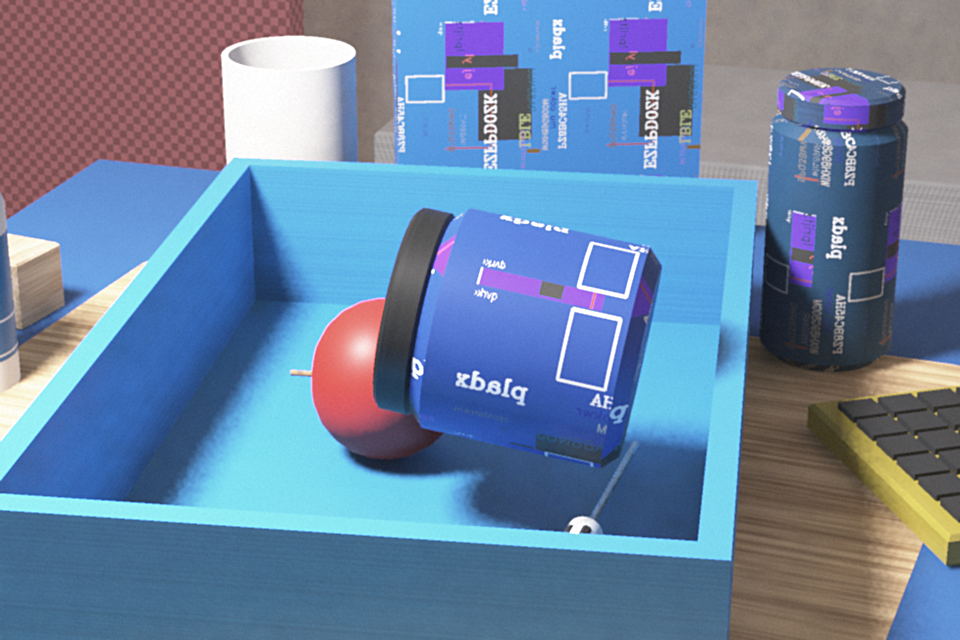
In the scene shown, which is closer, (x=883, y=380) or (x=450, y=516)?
(x=450, y=516)

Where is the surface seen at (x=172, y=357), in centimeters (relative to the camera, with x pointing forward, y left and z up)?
(91.8, 13.5, -1.6)

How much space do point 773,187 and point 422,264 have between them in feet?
0.805

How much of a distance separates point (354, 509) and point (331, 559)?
0.545ft

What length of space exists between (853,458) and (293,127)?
359mm

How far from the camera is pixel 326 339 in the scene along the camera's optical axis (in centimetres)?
87.2

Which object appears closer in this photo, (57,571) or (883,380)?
(57,571)

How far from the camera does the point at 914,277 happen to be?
43.30 inches

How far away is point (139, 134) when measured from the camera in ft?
9.818

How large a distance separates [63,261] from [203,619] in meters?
0.460

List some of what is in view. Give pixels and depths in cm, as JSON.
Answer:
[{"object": "jar", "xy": [833, 218], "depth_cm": 95.0}]

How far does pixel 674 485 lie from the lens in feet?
2.856

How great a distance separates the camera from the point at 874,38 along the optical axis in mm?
3795

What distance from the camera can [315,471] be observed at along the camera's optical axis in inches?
34.75

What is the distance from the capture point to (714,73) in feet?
9.328

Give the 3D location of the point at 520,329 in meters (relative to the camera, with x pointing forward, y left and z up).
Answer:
(0.772, -0.015, -0.004)

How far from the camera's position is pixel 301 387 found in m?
0.962

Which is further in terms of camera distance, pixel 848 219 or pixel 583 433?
pixel 848 219
